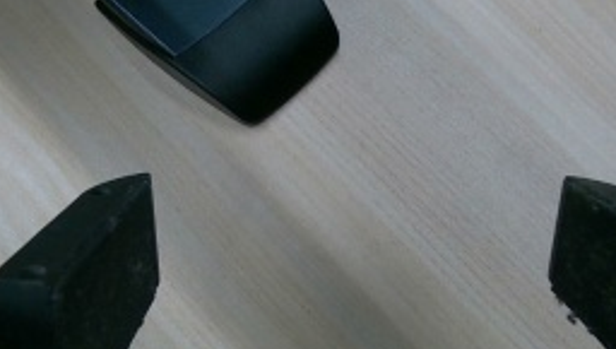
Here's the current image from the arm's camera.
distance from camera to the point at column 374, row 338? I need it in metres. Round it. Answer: 0.14
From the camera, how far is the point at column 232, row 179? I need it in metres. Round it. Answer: 0.15
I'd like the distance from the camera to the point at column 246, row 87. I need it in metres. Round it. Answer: 0.15
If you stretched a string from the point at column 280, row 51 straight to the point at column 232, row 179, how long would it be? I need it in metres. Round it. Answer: 0.04
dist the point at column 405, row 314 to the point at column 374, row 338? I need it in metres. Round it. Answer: 0.01
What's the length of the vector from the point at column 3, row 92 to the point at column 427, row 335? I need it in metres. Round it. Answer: 0.14
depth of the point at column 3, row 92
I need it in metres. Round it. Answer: 0.16
